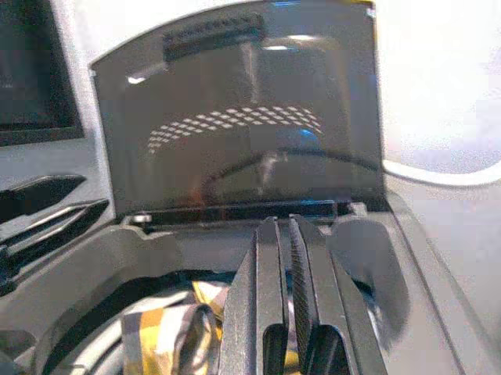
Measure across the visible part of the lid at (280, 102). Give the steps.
Physical size ≈ 40.5 cm
Opposite edges: (101, 114), (377, 96)
Size in pixels = √((377 - 101)² + (114 - 96)²) = 277 px
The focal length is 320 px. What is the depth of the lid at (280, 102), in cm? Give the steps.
Distance = focal length × physical size / size in pixels = 320 × 40.5 / 277 = 46.8 cm
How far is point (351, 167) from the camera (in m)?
0.424
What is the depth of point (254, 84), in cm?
43.2
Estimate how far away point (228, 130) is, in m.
0.462
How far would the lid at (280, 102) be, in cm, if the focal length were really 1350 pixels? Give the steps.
Distance = focal length × physical size / size in pixels = 1350 × 40.5 / 277 = 197.4 cm
